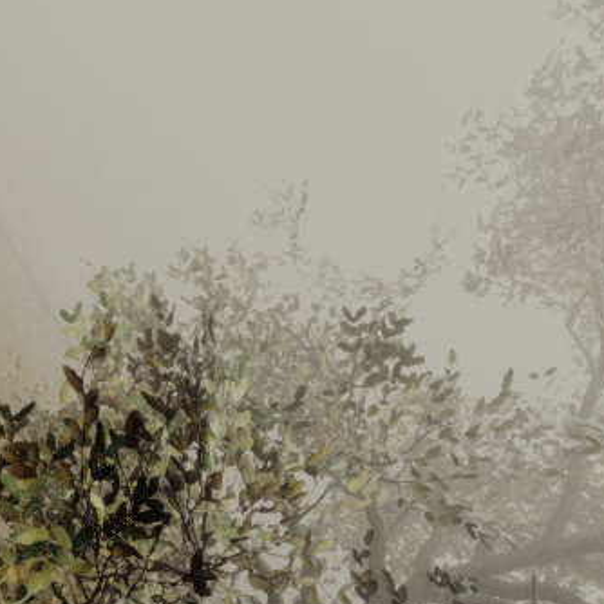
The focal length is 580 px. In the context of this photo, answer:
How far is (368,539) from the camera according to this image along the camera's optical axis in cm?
527

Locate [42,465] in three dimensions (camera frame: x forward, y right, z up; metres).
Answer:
(3.40, -1.68, -1.06)

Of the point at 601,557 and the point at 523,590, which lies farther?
the point at 601,557

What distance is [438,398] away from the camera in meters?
6.22

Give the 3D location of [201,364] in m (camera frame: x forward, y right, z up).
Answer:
(5.24, -0.95, -0.59)

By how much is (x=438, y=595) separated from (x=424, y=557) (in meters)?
0.94

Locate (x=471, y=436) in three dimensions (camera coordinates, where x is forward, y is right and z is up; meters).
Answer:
(5.91, 1.59, -1.36)

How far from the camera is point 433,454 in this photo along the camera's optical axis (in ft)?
19.4

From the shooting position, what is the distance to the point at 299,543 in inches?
169

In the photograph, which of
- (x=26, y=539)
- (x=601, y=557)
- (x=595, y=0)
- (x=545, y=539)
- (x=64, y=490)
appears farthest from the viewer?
(x=601, y=557)

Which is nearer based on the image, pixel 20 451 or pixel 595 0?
pixel 20 451

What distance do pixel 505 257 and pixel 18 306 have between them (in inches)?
876

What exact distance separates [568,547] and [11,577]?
7.73m

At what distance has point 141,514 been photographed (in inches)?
101

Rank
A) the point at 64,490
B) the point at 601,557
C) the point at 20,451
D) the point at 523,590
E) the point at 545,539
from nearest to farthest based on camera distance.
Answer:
1. the point at 20,451
2. the point at 64,490
3. the point at 523,590
4. the point at 545,539
5. the point at 601,557

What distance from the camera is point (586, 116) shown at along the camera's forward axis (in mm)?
10433

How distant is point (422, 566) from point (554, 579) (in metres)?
3.26

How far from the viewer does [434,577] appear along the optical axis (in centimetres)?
499

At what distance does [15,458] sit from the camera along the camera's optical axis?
3317 mm

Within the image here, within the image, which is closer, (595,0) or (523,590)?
(523,590)
